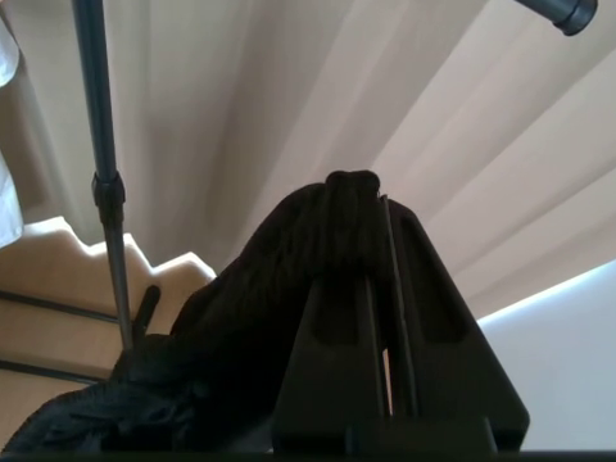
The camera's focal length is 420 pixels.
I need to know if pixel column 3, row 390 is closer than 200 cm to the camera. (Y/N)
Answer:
Y
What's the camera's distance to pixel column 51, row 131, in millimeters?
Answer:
It's 840 mm away.
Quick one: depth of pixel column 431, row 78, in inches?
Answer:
I'd say 24.3 in.
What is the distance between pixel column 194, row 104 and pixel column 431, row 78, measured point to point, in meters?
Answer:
Best guess: 0.416 m.
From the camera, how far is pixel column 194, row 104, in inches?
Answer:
Approximately 30.1 in.
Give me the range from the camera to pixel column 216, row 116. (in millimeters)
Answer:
About 787 mm from the camera.
